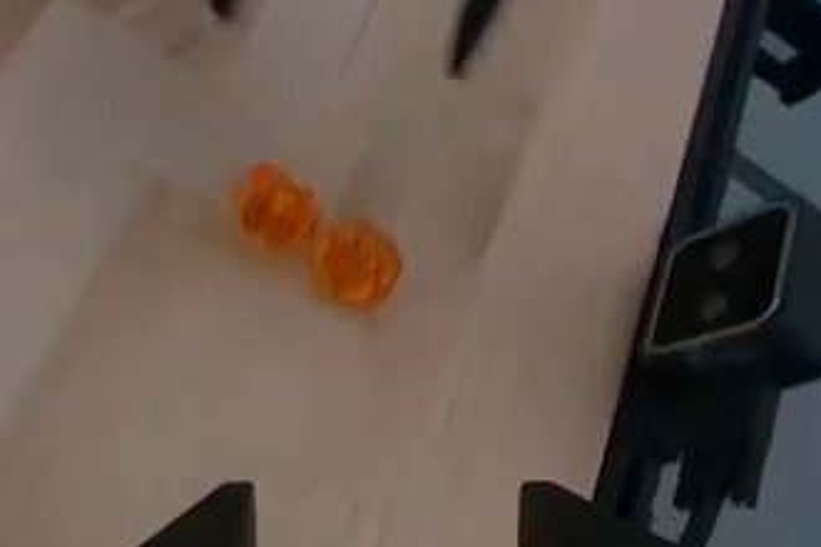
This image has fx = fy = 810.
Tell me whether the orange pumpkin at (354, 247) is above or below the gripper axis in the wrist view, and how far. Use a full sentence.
In the end effector frame, the vertical misalignment between the approach axis and the orange pumpkin at (354, 247) is 1.3 cm up.
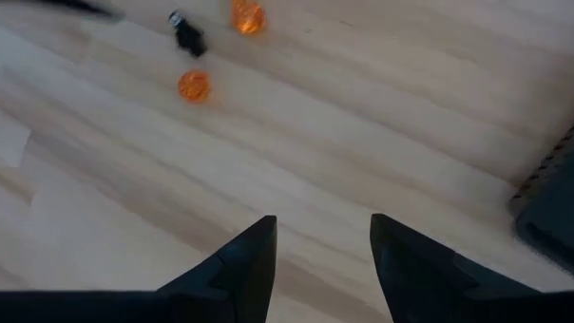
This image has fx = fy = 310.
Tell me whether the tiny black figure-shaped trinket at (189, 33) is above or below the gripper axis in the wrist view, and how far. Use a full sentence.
In the end effector frame, the vertical misalignment between the approach axis and the tiny black figure-shaped trinket at (189, 33) is 7.3 cm up.
